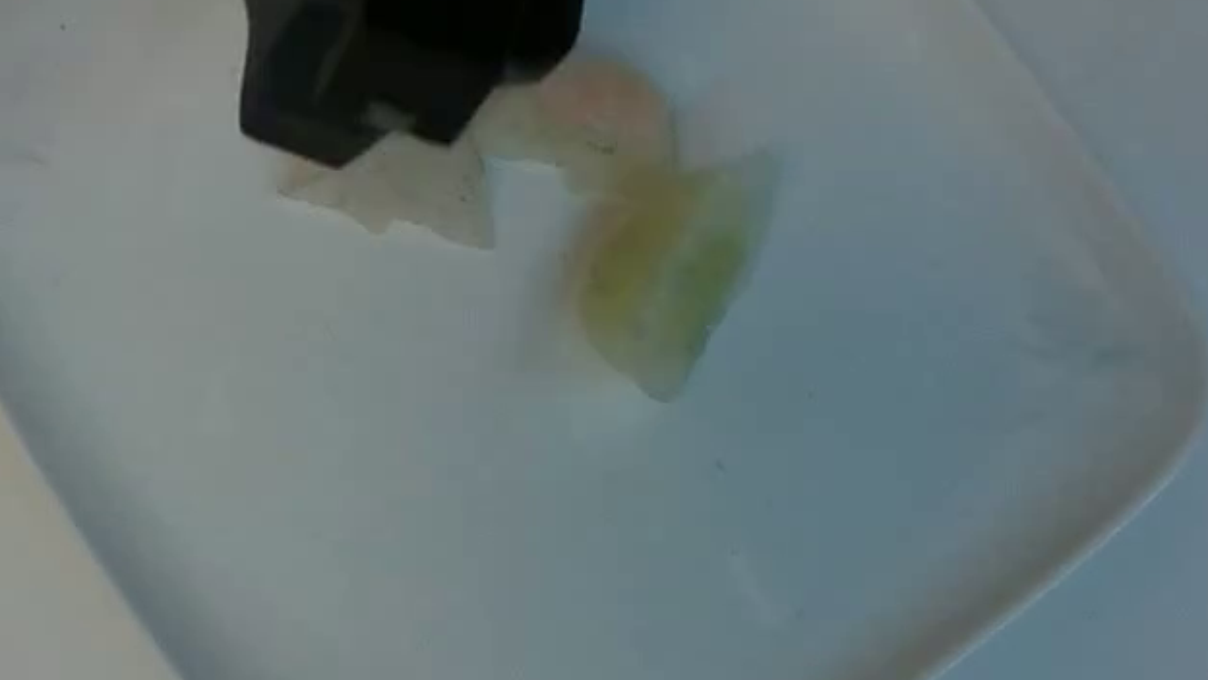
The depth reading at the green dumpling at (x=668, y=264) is 15 in.
